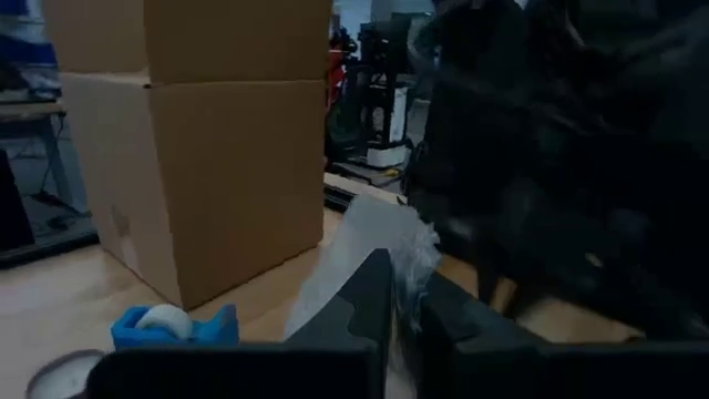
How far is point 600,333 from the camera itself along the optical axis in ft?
1.495

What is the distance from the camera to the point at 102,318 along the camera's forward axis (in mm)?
427

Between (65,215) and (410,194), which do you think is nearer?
(410,194)

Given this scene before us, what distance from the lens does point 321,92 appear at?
0.511 meters

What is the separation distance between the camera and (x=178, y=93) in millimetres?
359

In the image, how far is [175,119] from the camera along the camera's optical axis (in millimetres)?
363

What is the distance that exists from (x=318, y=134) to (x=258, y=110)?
11.5 centimetres

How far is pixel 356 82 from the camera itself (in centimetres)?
308.5

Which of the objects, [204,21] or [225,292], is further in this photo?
[225,292]

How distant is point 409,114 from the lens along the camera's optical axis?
11.334 feet

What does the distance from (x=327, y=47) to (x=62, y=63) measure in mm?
355

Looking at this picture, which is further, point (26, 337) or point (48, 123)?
point (48, 123)

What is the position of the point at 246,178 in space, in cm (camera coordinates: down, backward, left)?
(-3.0, -45.3, 14.0)

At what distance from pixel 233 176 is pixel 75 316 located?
0.830ft

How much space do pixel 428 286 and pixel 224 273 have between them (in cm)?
44.1

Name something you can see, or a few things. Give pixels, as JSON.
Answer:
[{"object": "bubble wrap", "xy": [401, 257]}]

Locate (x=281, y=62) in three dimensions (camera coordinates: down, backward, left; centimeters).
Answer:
(-17.4, -44.4, 9.4)

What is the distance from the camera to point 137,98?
0.356 m
